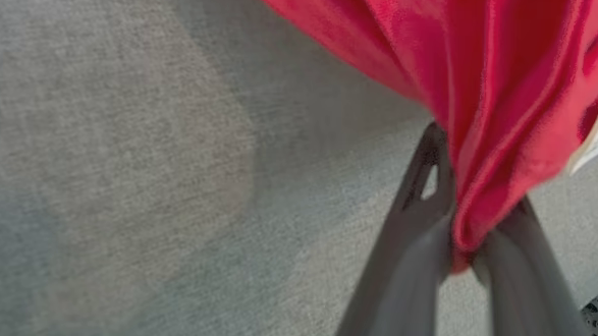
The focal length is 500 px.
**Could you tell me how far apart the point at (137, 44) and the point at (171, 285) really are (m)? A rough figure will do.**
I get 0.07 meters.

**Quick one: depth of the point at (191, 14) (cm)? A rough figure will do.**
Looks like 15 centimeters.

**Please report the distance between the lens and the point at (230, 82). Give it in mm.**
152 millimeters from the camera.

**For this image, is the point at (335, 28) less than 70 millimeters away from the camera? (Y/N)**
N

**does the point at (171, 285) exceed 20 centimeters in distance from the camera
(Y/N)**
N

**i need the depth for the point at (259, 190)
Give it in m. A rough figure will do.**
That's 0.16 meters.

